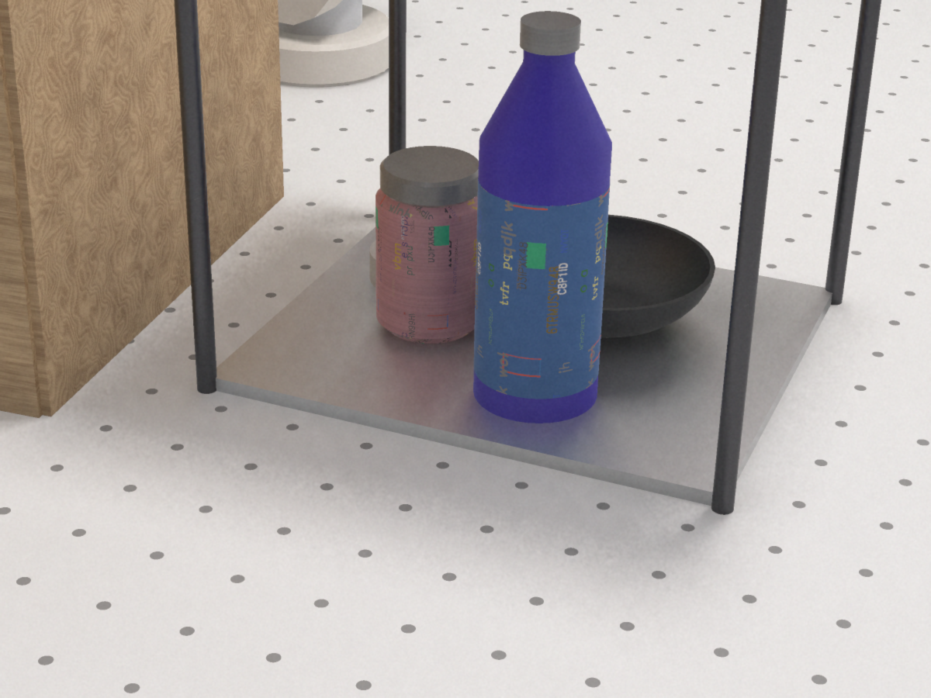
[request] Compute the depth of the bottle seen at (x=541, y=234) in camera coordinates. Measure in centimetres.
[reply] 90.9 cm.
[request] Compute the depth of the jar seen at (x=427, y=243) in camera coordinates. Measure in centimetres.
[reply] 100.2 cm.
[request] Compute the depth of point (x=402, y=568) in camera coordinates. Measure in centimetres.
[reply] 85.6 cm.
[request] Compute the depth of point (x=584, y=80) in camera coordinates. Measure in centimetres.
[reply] 145.9 cm.
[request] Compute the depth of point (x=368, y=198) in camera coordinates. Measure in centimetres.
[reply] 124.0 cm.
